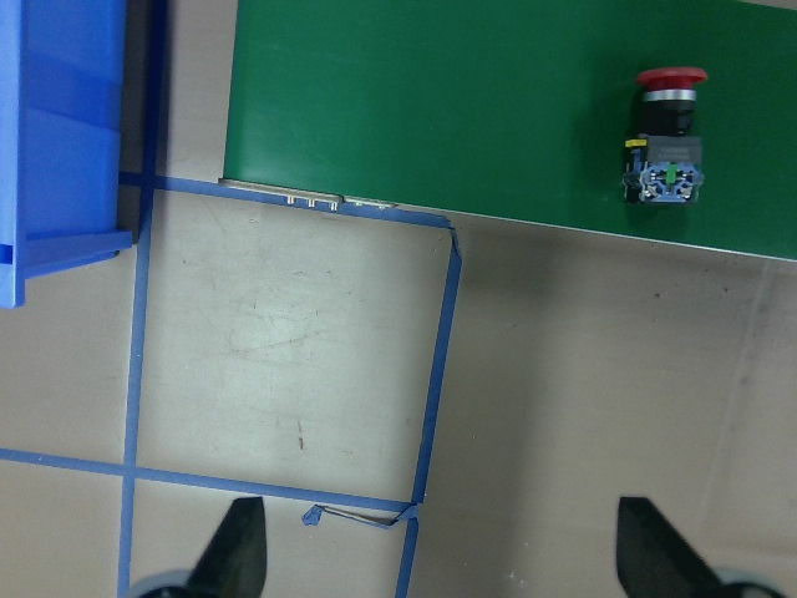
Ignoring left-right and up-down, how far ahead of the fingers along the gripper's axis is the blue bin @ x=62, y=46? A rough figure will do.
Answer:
~0.20 metres
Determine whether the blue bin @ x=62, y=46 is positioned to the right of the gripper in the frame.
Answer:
no
